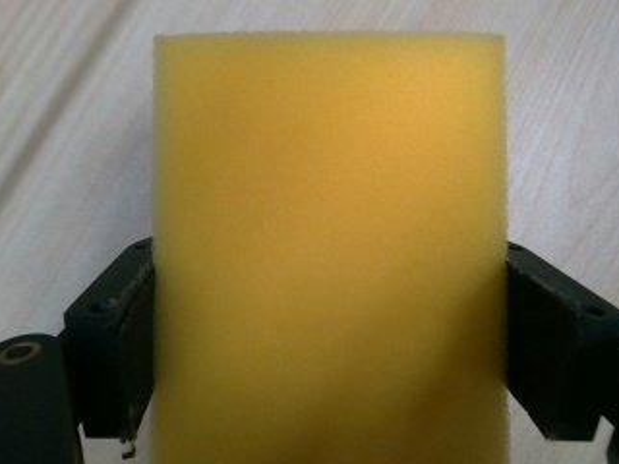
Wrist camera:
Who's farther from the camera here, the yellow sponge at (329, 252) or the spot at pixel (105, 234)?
spot at pixel (105, 234)
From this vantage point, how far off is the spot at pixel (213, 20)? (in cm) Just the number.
12.5
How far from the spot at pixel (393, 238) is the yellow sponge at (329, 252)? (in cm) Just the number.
1.1
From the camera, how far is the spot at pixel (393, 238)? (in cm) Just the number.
7.3
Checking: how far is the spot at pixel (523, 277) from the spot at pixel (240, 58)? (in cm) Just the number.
6.4
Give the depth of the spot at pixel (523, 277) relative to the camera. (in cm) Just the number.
7.9
